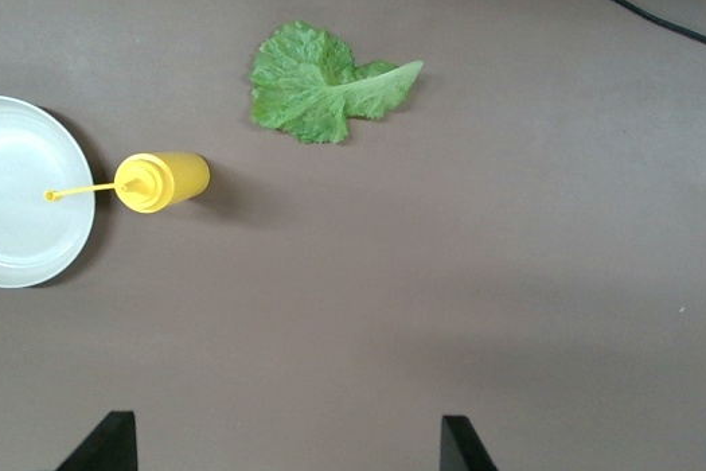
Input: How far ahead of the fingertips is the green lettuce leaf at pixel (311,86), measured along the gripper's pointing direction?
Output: 376 mm.
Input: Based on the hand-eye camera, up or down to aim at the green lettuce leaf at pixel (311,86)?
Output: Up.
